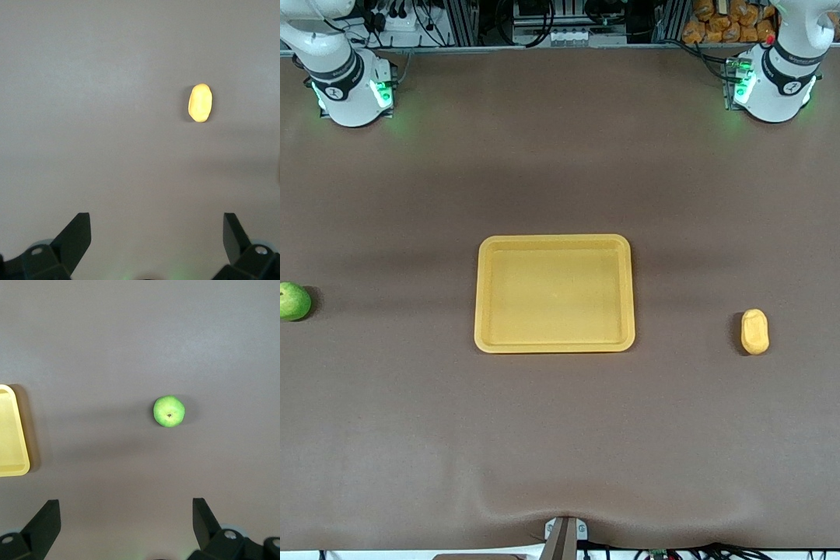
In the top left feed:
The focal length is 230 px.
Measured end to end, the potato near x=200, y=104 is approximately 9.4 cm.
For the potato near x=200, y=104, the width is 5.6 cm.
